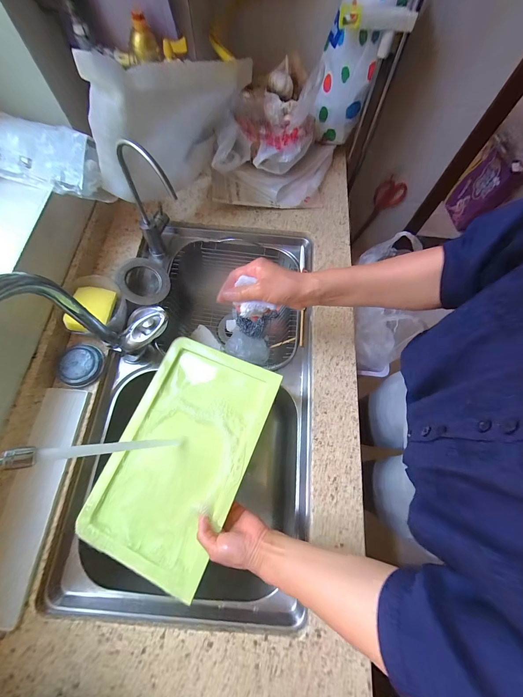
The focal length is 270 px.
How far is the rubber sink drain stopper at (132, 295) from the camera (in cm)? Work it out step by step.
Edge pixels: (115, 281), (170, 281)
Physical size ≈ 12.3 cm
Size in the image = 170 - 115 = 55 px
Depth = focal length · physical size / size in the image = 270 · 12.3 / 55 = 60.4 cm
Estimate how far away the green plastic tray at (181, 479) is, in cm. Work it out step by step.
Edge pixels: (219, 351), (128, 570)
Physical size ≈ 39.9 cm
Size in the image = √((219 - 128)² + (570 - 351)²) = 237 px
Depth = focal length · physical size / size in the image = 270 · 39.9 / 237 = 45.5 cm
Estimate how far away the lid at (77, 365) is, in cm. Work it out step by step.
Edge pixels: (57, 366), (103, 365)
Physical size ≈ 9.0 cm
Size in the image = √((103 - 57)² + (366 - 365)²) = 46 px
Depth = focal length · physical size / size in the image = 270 · 9.0 / 46 = 52.8 cm
